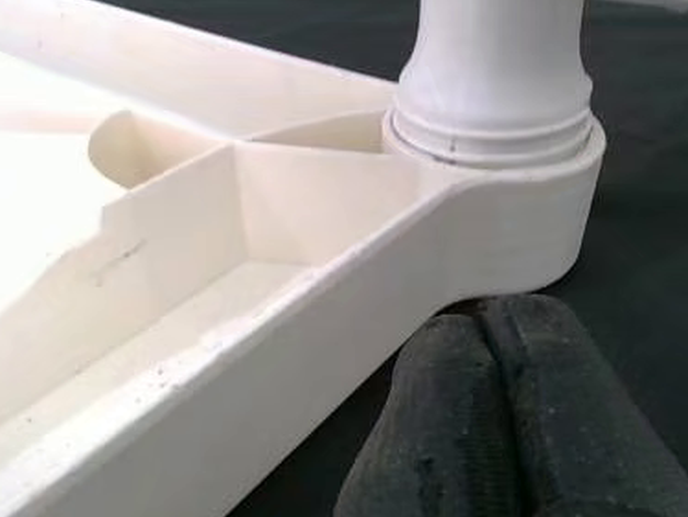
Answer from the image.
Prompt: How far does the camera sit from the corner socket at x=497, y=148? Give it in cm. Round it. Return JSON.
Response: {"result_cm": 20}

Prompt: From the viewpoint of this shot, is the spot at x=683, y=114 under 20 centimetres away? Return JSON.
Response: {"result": false}

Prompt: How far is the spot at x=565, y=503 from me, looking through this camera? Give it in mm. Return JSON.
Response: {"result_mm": 59}

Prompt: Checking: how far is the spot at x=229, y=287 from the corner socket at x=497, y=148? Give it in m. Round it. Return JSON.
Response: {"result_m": 0.09}

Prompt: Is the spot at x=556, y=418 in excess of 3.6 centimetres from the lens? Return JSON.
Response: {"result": true}

